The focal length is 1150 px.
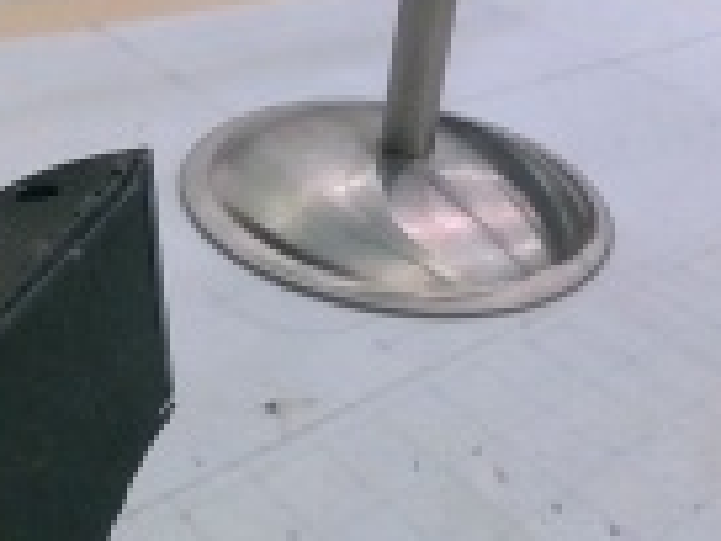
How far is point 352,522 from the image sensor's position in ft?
0.882

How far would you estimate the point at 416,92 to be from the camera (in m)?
0.376

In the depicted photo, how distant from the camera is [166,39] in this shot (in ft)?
1.634

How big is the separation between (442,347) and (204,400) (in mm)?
70

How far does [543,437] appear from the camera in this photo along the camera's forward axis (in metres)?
0.301

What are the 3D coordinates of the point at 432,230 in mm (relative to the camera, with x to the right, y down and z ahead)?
(24, -13, 369)

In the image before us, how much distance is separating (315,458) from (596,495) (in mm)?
69

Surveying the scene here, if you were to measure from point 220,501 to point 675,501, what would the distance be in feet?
0.363

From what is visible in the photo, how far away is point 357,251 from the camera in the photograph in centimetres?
35.7

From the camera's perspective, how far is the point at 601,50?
0.559 m

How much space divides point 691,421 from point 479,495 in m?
0.072

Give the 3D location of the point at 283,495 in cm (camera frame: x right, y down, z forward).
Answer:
(-1.7, 5.1, 27.3)

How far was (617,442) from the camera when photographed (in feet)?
0.987

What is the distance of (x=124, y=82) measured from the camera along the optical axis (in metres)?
0.457

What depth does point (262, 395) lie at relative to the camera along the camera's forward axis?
11.92 inches

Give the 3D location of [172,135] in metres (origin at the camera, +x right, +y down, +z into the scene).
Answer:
(-0.067, -0.050, 0.424)
